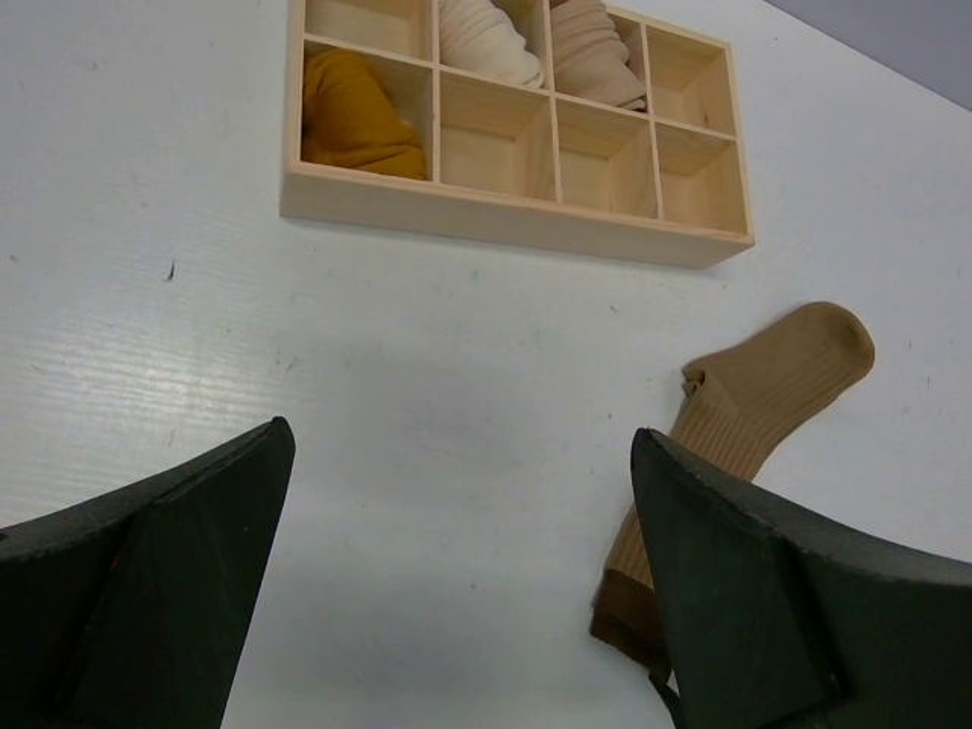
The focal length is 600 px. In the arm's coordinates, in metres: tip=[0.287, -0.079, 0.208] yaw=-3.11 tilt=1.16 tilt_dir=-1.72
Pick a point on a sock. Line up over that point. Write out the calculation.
Sock: pixel (353, 129)
Going straight down, the gripper lands at: (333, 478)
Offset right in the picture ≈ -0.012 m (measured in the arm's xy plane; from this camera angle, the point appears right of the landing spot)
Offset up in the picture ≈ 0.179 m
Picture right, in the arm's axes = (cos(yaw), sin(yaw)) = (cos(-3.11), sin(-3.11)) = (-1.000, -0.032)
Picture up, in the arm's axes = (-sin(yaw), cos(yaw)) = (0.032, -1.000)
Move = offset right × picture right + offset up × picture up = -0.012 × (-1.000, -0.032) + 0.179 × (0.032, -1.000) = (0.018, -0.179) m
Goal = tip + move = (0.287, -0.079) + (0.018, -0.179) = (0.305, -0.258) m
Length of the move = √(0.018² + (-0.179)²) = 0.180 m
Already lined up (within 0.02 m)? 0.180 ≥ 0.02, so no
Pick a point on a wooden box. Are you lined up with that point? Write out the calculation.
Wooden box: pixel (541, 167)
Going straight down, the gripper lands at: (333, 478)
Offset right in the picture ≈ 0.108 m
Offset up in the picture ≈ 0.195 m
Picture right, in the arm's axes = (cos(yaw), sin(yaw)) = (cos(-3.11), sin(-3.11)) = (-1.000, -0.032)
Picture up, in the arm's axes = (-sin(yaw), cos(yaw)) = (0.032, -1.000)
Move = offset right × picture right + offset up × picture up = 0.108 × (-1.000, -0.032) + 0.195 × (0.032, -1.000) = (-0.102, -0.198) m
Goal = tip + move = (0.287, -0.079) + (-0.102, -0.198) = (0.185, -0.277) m
Length of the move = √((-0.102)² + (-0.198)²) = 0.223 m
Lined up (within 0.02 m)? 0.223 ≥ 0.02, so no
